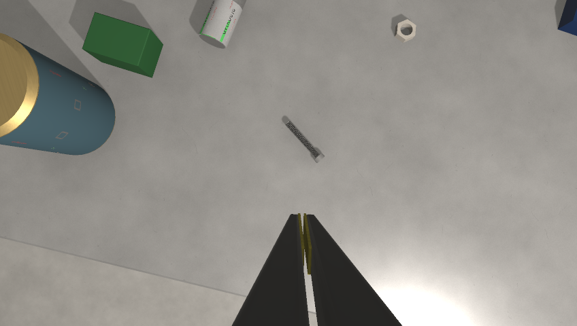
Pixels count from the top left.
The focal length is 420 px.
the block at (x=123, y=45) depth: 13.0 inches.
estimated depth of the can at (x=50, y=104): 10.2 inches.
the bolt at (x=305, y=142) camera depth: 14.1 inches.
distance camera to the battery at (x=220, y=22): 13.5 inches.
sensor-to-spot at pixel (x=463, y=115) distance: 14.5 inches.
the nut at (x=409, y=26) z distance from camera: 14.5 inches.
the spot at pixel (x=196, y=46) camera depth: 14.5 inches.
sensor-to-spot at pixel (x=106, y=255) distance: 14.0 inches.
